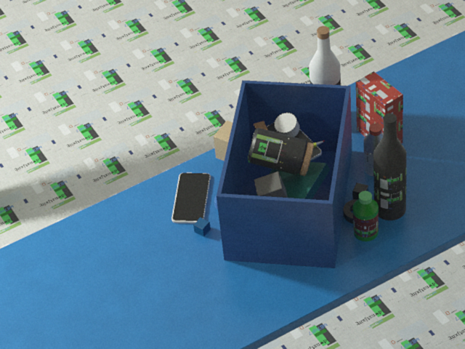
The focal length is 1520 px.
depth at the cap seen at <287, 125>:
11.8 feet
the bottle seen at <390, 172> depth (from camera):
11.4 feet
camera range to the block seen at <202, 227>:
11.8 feet
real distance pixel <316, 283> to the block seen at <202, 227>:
1.0 feet
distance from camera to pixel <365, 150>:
11.9 feet
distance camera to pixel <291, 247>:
11.4 feet
